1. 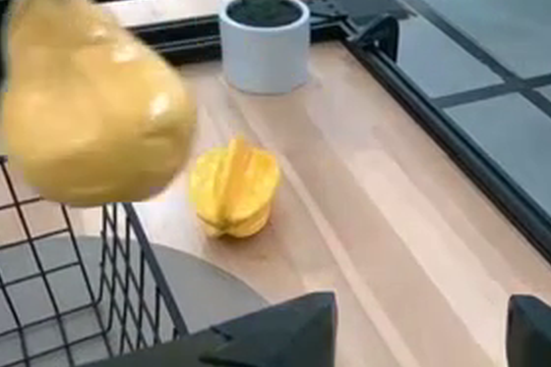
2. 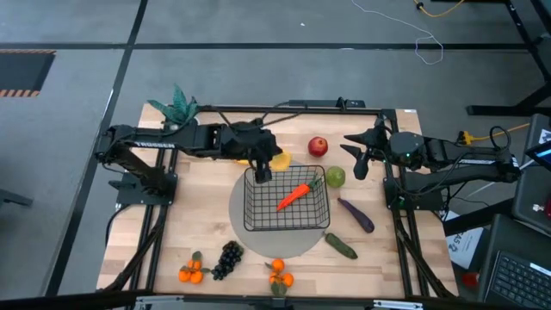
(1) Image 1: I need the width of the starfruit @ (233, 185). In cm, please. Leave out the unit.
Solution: 7.7
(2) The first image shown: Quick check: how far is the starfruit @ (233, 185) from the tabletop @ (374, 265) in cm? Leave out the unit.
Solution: 12.8
